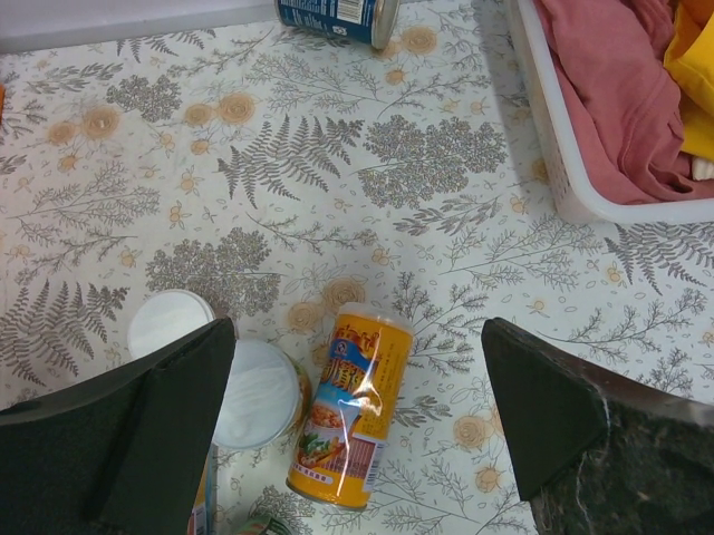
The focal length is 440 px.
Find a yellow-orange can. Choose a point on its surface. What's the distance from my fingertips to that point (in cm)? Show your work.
Where the fingertips would meet: at (358, 327), depth ≈ 14.9 cm
Yellow-orange can: at (343, 437), depth ≈ 31.2 cm
Forward = object depth − fingertip depth = 31.2 − 14.9 = 16.3 cm
Right of the fingertips ≈ -1.2 cm
Down from the fingertips ≈ 9.9 cm
Distance = √(forward² + right² + down²) = √(16.3² + (-1.2)² + 9.9²) = 19.1 cm
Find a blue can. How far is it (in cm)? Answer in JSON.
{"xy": [365, 21], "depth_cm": 42.5}
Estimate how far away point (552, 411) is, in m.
0.10
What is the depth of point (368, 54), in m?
0.48
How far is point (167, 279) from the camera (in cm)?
41.5
